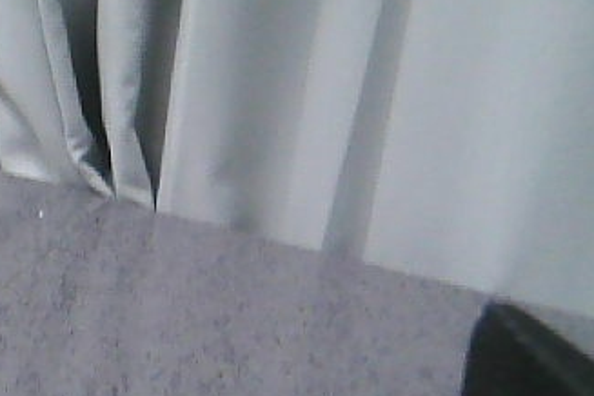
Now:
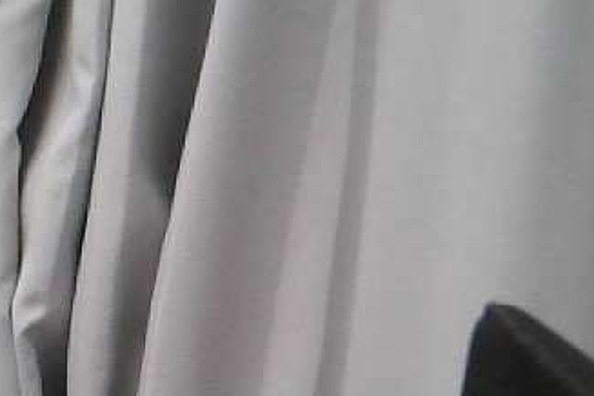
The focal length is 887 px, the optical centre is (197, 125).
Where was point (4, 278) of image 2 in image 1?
out of view
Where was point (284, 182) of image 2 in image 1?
out of view
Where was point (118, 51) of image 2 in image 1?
out of view
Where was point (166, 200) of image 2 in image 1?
out of view
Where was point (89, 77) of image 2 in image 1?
out of view
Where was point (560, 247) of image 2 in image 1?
out of view
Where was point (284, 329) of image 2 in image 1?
out of view
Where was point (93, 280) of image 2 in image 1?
out of view
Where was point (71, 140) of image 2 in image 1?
out of view
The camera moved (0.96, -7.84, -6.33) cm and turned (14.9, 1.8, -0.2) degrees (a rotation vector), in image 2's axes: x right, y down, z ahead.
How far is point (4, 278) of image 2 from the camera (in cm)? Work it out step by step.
Same point in image 1: out of view, so can't triangulate
Depth by eye: about 58.4 cm
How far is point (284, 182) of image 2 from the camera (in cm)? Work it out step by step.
Same point in image 1: out of view, so can't triangulate
Depth by eye: about 58.0 cm
